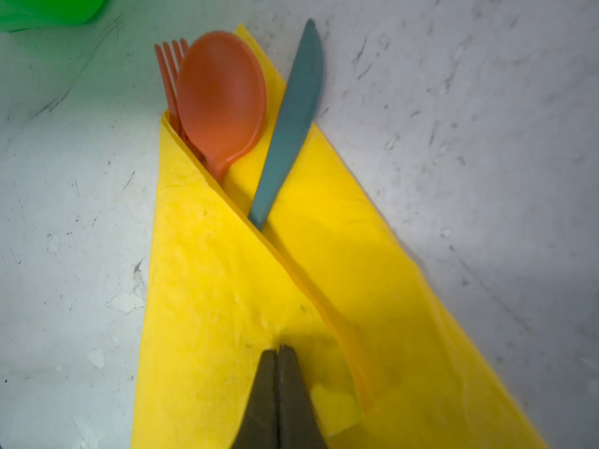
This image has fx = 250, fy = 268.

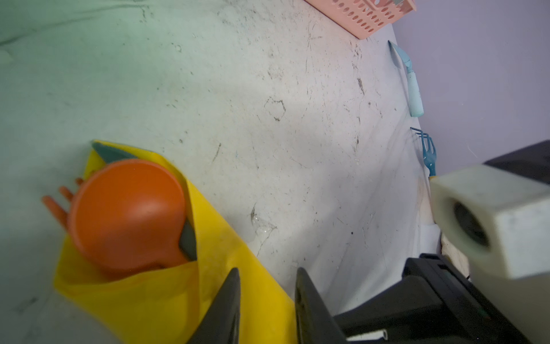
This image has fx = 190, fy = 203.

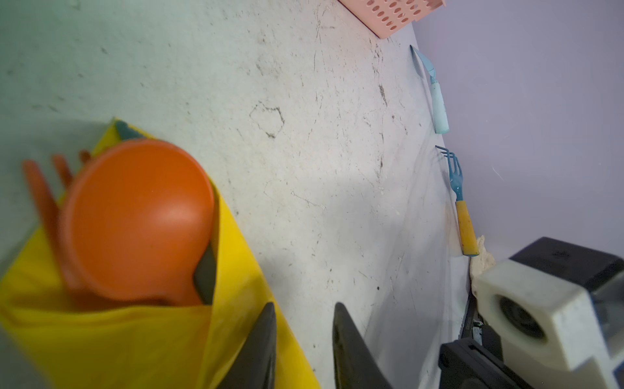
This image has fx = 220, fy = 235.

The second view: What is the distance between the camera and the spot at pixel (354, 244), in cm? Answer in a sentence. The picture puts the spot at pixel (354, 244) at a depth of 20.6 cm.
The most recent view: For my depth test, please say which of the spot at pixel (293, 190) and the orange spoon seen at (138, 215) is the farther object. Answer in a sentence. Depth comparison of the spot at pixel (293, 190) and the orange spoon seen at (138, 215): the farther is the spot at pixel (293, 190).
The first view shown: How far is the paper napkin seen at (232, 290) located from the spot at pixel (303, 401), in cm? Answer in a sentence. As the crow flies, the paper napkin seen at (232, 290) to the spot at pixel (303, 401) is 4.6 cm.
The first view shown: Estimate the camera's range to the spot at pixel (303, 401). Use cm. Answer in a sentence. The depth at the spot at pixel (303, 401) is 7.0 cm.
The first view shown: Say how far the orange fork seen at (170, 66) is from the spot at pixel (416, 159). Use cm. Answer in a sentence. The straight-line distance between the orange fork seen at (170, 66) and the spot at pixel (416, 159) is 10.7 cm.
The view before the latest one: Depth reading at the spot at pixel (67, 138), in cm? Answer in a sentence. In camera coordinates, the spot at pixel (67, 138) has a depth of 8.3 cm.
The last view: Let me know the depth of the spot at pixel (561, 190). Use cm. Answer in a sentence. Along the camera's viewing axis, the spot at pixel (561, 190) is 47.2 cm out.
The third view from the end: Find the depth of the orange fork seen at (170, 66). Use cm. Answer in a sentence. Relative to the camera, the orange fork seen at (170, 66) sits at a depth of 10.6 cm.
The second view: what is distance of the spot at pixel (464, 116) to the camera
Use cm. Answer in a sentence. The z-distance from the camera to the spot at pixel (464, 116) is 51.6 cm.
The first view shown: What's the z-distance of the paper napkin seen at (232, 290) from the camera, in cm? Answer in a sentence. By my estimate, the paper napkin seen at (232, 290) is 10.1 cm from the camera.
